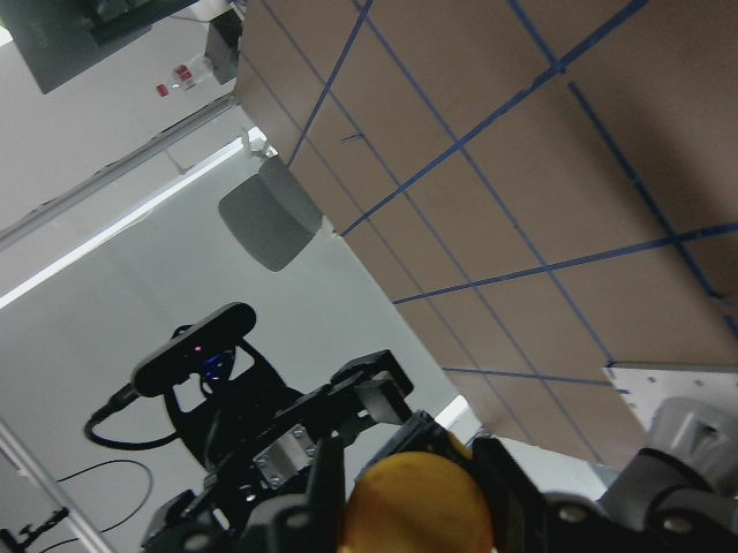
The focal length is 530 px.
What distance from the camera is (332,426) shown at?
0.281 m

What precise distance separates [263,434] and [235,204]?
210.9 cm

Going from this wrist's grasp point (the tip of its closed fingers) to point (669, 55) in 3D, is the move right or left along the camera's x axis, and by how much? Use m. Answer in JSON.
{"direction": "right", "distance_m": 0.260}

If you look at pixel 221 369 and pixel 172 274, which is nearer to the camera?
pixel 221 369

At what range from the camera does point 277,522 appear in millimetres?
111

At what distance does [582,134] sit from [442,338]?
33.65 inches

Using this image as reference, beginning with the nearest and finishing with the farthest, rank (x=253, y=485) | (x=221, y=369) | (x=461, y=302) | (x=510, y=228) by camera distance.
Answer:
(x=253, y=485) → (x=221, y=369) → (x=510, y=228) → (x=461, y=302)

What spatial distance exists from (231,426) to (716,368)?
2.141 ft

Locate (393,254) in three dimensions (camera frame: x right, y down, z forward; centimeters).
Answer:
(4.4, -4.6, 130.3)

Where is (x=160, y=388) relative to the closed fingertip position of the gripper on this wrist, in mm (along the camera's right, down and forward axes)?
(-147, 13, 177)

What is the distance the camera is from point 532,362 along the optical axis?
43.39 inches

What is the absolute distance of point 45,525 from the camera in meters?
1.147

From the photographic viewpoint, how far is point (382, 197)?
1.156 m

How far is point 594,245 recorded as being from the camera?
73.3cm

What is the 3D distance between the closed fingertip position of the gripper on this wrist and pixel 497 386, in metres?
1.224

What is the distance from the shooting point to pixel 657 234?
634mm

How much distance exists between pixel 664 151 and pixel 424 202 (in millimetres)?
508

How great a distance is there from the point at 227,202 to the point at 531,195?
1.751m

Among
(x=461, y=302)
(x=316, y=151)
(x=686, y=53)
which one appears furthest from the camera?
(x=316, y=151)

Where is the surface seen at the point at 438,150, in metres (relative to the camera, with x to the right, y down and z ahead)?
(0.103, -0.201, 0.875)

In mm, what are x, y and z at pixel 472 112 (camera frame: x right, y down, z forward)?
(136, -226, 751)

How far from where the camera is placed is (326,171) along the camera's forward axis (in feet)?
4.268

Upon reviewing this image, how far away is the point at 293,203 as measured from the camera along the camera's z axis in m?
2.288

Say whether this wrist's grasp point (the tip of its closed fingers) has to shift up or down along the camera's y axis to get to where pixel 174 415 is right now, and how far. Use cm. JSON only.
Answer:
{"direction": "down", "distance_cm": 2.9}

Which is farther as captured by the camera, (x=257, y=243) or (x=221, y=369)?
(x=257, y=243)

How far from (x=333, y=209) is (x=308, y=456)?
1.189m

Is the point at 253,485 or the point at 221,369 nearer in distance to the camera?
the point at 253,485
